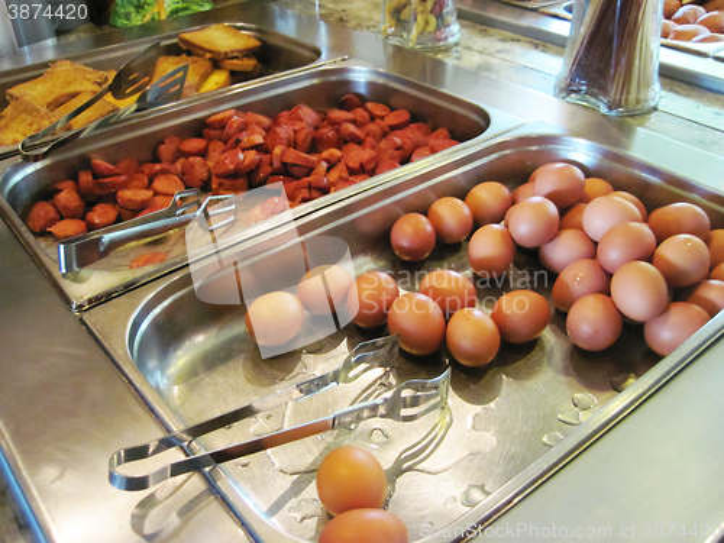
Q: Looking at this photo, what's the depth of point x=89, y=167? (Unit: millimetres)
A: approximately 703 mm
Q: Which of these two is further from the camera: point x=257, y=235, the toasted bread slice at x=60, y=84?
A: the toasted bread slice at x=60, y=84
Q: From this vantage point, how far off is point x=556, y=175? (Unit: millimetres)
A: approximately 588 mm
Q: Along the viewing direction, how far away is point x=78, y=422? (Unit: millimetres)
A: approximately 428 mm
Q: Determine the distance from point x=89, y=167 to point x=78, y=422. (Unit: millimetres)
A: approximately 345 mm
